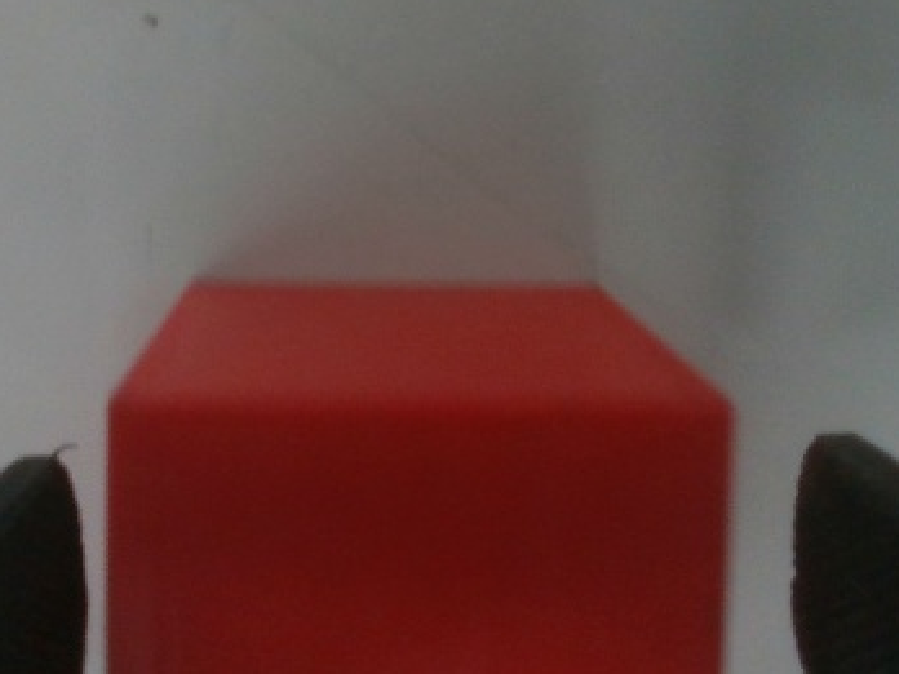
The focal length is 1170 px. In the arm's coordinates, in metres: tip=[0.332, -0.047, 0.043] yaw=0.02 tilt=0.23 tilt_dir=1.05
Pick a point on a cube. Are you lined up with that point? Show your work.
Cube: pixel (419, 494)
Going straight down, the gripper lands at: (436, 540)
Gap right in the image ≈ -0.003 m
Gap up in the image ≈ 0.010 m
Image right, in the arm's axes = (cos(yaw), sin(yaw)) = (cos(0.02), sin(0.02)) = (1.000, 0.020)
Image up, in the arm's axes = (-sin(yaw), cos(yaw)) = (-0.020, 1.000)
Move = gap right · image right + gap up · image up = -0.003 · (1.000, 0.020) + 0.010 · (-0.020, 1.000) = (-0.003, 0.010) m
Goal = tip + move = (0.332, -0.047) + (-0.003, 0.010) = (0.329, -0.037) m
Length of the move = √((-0.003)² + 0.010²) = 0.010 m
Lined up (within 0.02 m)? 0.010 < 0.02, so yes
